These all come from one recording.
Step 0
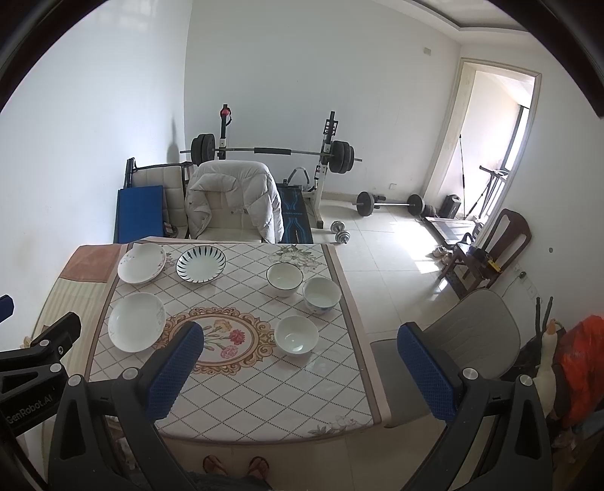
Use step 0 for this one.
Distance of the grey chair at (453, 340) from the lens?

0.79 m

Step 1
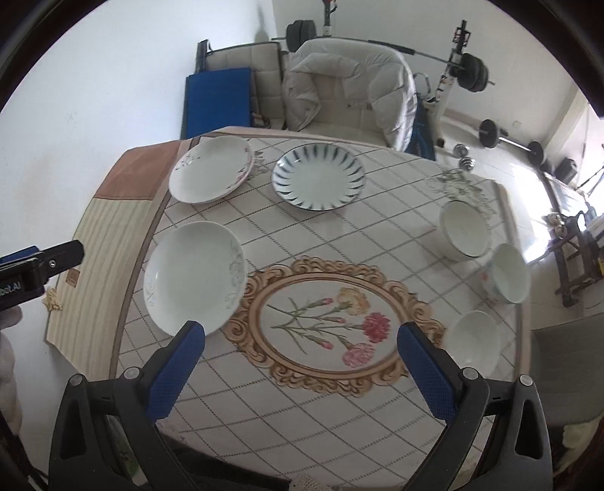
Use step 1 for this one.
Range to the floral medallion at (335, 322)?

0.34 m

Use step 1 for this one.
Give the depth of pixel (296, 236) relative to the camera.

0.40 m

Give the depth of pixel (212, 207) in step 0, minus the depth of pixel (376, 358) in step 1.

0.99 m

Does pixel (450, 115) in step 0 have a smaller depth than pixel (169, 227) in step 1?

No

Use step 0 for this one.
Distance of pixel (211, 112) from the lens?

1.89 m

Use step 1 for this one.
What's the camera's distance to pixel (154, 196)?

0.47 m

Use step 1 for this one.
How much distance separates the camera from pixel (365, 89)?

0.74 m

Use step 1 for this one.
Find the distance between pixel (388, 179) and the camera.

0.44 m

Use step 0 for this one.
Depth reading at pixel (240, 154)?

2.09 m

